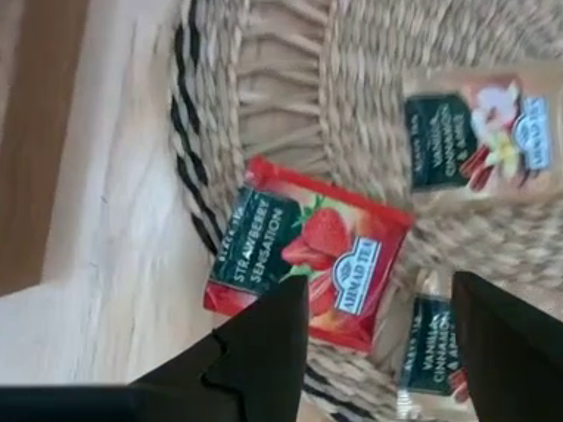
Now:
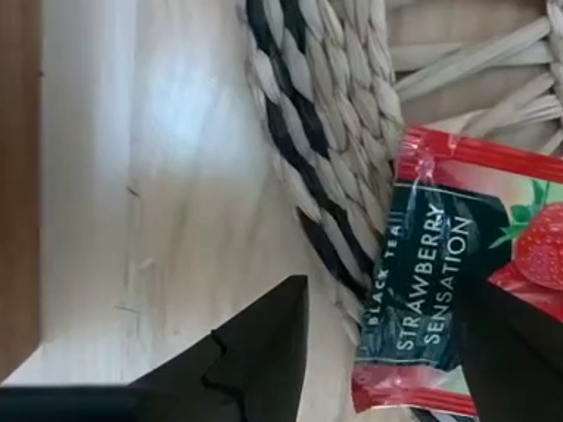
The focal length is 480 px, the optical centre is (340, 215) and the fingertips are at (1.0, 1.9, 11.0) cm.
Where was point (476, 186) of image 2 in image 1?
[286, 194]
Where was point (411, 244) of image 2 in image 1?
[248, 220]
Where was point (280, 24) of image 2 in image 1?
[187, 120]
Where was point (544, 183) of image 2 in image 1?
[321, 197]
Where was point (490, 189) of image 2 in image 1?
[293, 196]
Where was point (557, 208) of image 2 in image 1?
[326, 210]
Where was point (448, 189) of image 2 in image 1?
[272, 194]
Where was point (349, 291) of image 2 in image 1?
[213, 254]
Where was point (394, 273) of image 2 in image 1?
[236, 234]
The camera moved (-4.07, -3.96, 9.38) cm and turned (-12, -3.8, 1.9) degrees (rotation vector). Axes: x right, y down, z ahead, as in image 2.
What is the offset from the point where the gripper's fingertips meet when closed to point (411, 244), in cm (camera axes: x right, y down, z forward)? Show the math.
Same point in image 1: (248, 220)
Lens distortion: small
Corrected for the turn = (248, 220) rotated by (12, 3.8, -1.9) degrees = (278, 121)
Disparity in x = 278 − 411 = -133 px
Pixels from centre = 278 − 340 = -62 px
Depth = (focal length × move right − pixels from centre × move ahead) / disparity = (480 × (-4.07) − (-62) × 9.38) / (-133) = (-1953.6 − (-581.56)) / (-133) = -1372.04 / (-133) = 10.3 cm
Right of the camera = (x − centre x) × depth / focal length = (411 − 340) × 10.3 / 480 = 1.5 cm
Down from the camera = (y − centre y) × depth / focal length = (244 − 215) × 10.3 / 480 = 0.6 cm
From the fingertips = (right, down, depth) − fingertips = (1.5, 0.6, 10.3) − (1.0, 1.9, 11.0) = (0.5, -1.3, -0.7) cm
Between the fingers? maybe
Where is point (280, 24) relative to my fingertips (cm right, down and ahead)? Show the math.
Same point in image 1: (187, 120)
Lens distortion: small
Corrected for the turn = (187, 120) rotated by (12, 3.8, -1.9) degrees = (208, 17)
Disparity in x = 208 − 280 = -72 px
Pixels from centre = 208 − 340 = -132 px
Depth = (focal length × move right − pixels from centre × move ahead) / disparity = (480 × (-4.07) − (-132) × 9.38) / (-72) = (-1953.6 − (-1238.16)) / (-72) = -715.44 / (-72) = 9.9 cm
Right of the camera = (x − centre x) × depth / focal length = (280 − 340) × 9.9 / 480 = -1.2 cm
Down from the camera = (y − centre y) × depth / focal length = (24 − 215) × 9.9 / 480 = -3.9 cm
From the fingertips = (right, down, depth) − fingertips = (-1.2, -3.9, 9.9) − (1.0, 1.9, 11.0) = (-2.2, -5.8, -1.1) cm
Between the fingers? no
